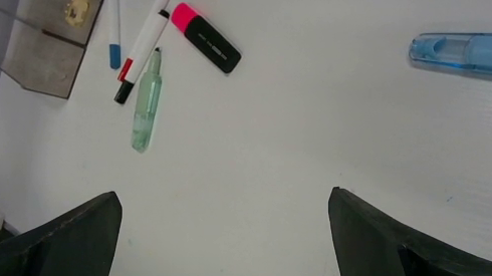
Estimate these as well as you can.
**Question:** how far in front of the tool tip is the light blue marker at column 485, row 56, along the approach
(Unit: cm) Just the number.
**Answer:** 11.7

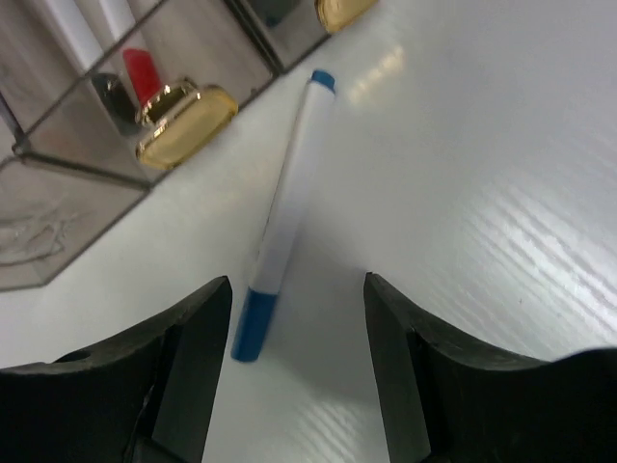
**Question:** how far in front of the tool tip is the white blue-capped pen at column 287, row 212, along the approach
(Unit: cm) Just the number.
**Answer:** 2.8

